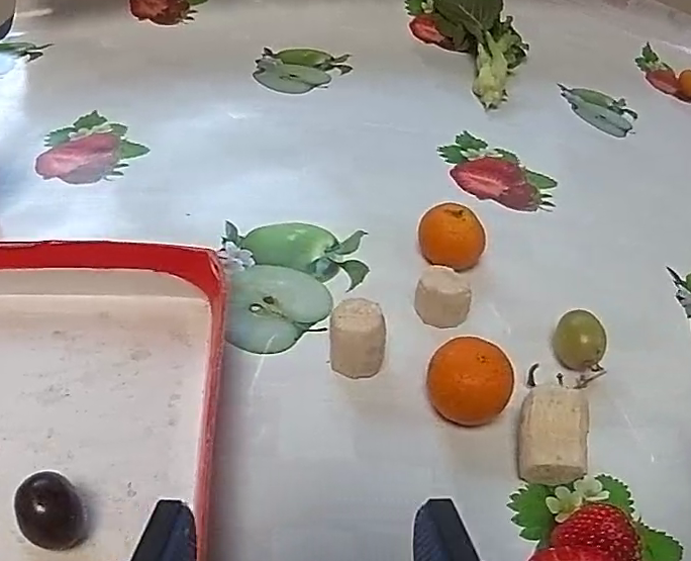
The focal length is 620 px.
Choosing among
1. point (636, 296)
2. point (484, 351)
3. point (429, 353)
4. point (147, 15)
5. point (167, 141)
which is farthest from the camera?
point (147, 15)

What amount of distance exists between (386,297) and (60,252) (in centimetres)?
15.9

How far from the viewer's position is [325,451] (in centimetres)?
24.0

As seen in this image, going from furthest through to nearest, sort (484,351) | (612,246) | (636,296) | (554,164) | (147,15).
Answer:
(147,15) → (554,164) → (612,246) → (636,296) → (484,351)

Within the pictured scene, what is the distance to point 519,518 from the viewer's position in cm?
22.7

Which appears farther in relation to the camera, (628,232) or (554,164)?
(554,164)

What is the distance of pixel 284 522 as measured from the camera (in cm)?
21.5

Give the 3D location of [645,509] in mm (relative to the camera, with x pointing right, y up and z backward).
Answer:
(131, -94, -233)

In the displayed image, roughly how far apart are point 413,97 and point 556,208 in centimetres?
15.7

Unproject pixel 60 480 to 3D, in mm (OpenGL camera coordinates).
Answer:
(-99, -68, -191)

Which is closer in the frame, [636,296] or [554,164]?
[636,296]

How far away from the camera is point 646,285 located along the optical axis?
1.127ft

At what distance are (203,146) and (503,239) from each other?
19.8 centimetres

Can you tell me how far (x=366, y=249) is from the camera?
13.10 inches

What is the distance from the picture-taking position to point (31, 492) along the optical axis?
0.596ft

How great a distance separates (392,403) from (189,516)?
0.158m

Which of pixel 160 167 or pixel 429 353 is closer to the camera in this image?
pixel 429 353

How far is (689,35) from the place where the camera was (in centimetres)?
62.9

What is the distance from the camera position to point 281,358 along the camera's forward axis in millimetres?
272

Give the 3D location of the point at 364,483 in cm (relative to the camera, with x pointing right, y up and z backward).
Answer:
(0.8, -7.8, -23.1)

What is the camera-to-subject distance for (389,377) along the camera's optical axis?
271 mm

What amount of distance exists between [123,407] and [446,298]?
0.490 ft

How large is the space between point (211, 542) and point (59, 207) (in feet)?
0.737
